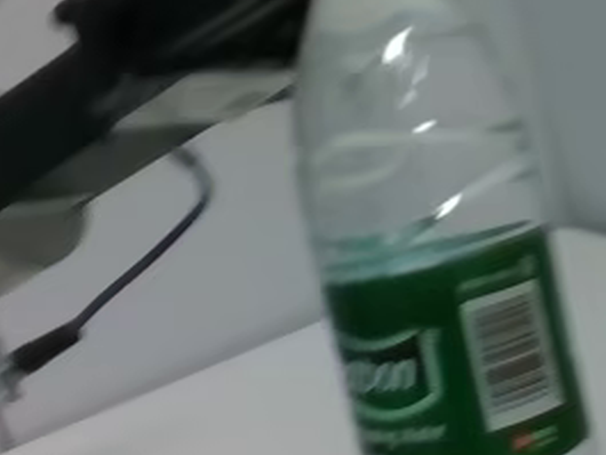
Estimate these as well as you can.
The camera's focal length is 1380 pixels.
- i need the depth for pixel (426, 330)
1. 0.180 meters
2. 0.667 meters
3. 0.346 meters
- 3
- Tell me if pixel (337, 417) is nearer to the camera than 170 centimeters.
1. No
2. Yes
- 2
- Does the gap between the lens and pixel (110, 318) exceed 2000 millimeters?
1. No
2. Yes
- 1
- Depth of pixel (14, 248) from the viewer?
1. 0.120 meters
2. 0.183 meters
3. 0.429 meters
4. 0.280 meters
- 3
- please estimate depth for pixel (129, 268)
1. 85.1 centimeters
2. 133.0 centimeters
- 1
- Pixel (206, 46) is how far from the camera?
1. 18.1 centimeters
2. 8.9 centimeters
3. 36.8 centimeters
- 3
